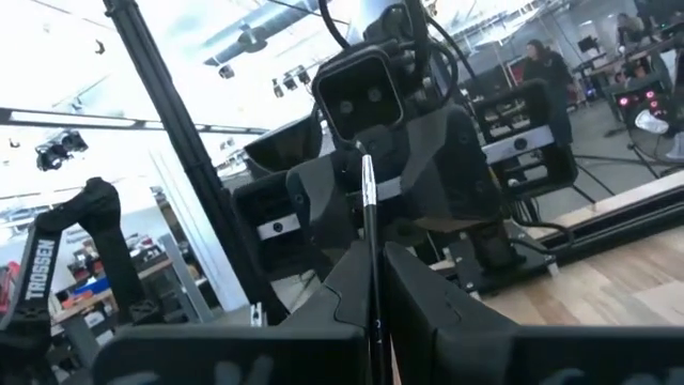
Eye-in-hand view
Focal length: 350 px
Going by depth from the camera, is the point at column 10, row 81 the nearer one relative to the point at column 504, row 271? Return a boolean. false
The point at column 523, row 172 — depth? around 191 mm
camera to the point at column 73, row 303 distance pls around 2983 mm
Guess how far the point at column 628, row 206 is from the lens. around 492 mm
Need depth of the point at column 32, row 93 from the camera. around 3196 mm
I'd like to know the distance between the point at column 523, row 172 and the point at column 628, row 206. around 435 mm
